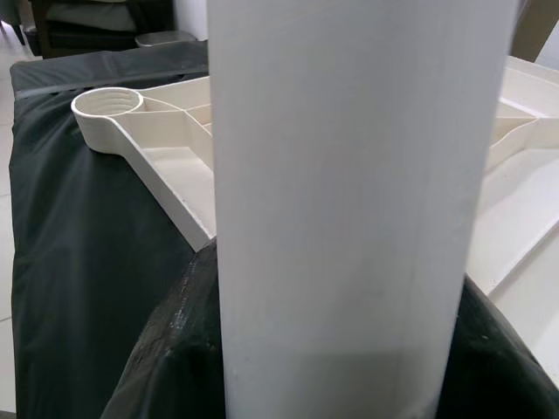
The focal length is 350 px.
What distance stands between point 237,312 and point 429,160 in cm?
3.8

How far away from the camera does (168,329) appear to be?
0.197ft

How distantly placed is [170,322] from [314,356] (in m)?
0.03

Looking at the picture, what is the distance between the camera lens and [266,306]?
0.06 metres

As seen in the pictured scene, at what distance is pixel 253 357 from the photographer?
0.06 meters

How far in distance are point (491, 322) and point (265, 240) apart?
0.138 ft

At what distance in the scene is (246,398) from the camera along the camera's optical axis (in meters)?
0.06

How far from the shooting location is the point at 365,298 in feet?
0.18

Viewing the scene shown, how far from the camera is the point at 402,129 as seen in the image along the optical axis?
0.05 metres

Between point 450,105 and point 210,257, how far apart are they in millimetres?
51

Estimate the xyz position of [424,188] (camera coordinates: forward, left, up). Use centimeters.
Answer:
(5.3, -2.2, 0.2)

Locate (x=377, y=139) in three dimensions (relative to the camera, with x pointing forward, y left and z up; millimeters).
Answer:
(50, -14, 9)

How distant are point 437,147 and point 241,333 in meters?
0.04

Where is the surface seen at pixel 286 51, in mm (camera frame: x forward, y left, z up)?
(49, -1, 21)

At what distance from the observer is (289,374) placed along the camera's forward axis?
57 millimetres

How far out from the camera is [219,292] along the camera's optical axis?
0.197ft

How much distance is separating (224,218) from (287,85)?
0.078 ft

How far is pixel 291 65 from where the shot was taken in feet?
0.16
